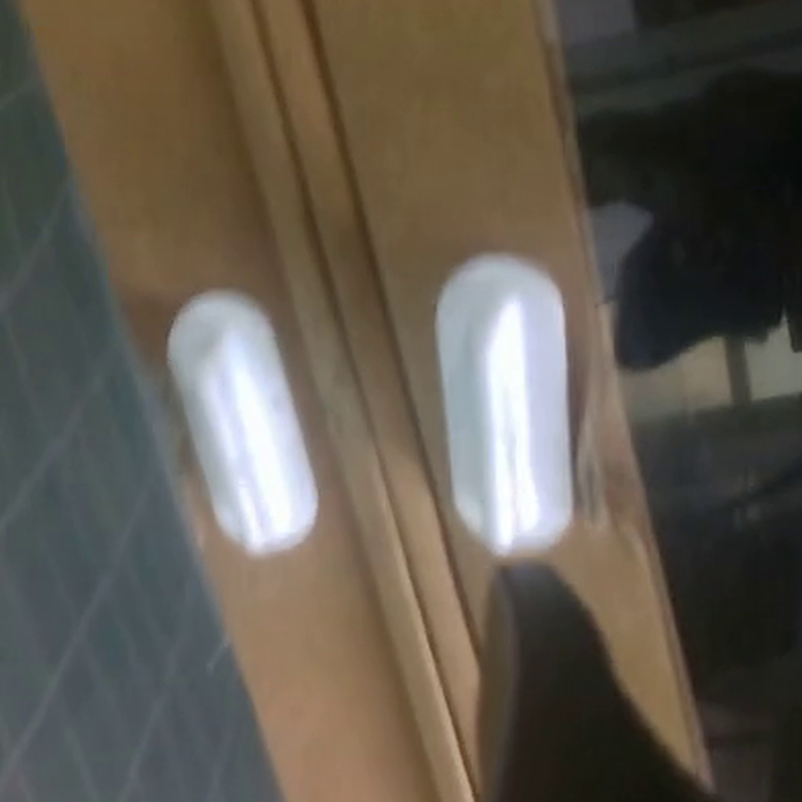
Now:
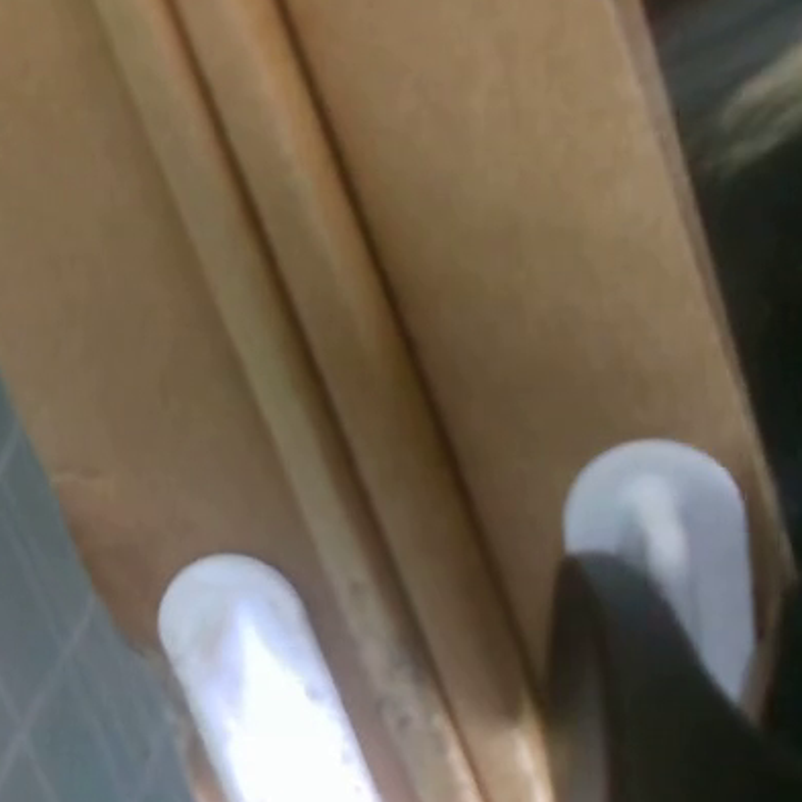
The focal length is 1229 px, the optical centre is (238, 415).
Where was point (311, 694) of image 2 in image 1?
[274, 403]
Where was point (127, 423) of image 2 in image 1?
[159, 188]
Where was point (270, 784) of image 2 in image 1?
[239, 464]
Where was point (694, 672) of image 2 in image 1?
on the gripper
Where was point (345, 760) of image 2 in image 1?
[295, 451]
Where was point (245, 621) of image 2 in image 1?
[233, 341]
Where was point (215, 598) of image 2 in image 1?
[212, 325]
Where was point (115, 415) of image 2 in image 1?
[150, 181]
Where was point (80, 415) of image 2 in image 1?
[124, 180]
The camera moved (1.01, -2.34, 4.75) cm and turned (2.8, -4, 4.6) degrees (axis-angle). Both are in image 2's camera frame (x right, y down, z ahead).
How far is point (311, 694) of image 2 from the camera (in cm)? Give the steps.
Same point in image 1: (274, 403)
Lens distortion: small
Corrected for the turn = (274, 403) rotated by (-2.8, 4, -4.6) degrees = (361, 457)
Disparity in y = 457 - 694 = -237 px
Pixels from centre = 457 - 415 = 42 px
Depth = (focal length × move down - pixels from centre × move ahead) / disparity = (1229 × (-2.34) - 42 × 4.75) / (-237) = (-2875.86 - 199.5) / (-237) = -3075.36 / (-237) = 13.0 cm
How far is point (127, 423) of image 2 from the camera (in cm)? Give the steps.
Same point in image 1: (159, 188)
Lens distortion: small
Corrected for the turn = (159, 188) rotated by (-2.8, 4, -4.6) degrees = (230, 254)
Disparity in y = 254 - 423 = -169 px
Pixels from centre = 254 - 415 = -161 px
Depth = (focal length × move down - pixels from centre × move ahead) / disparity = (1229 × (-2.34) - (-161) × 4.75) / (-169) = (-2875.86 - (-764.75)) / (-169) = -2111.11 / (-169) = 12.5 cm
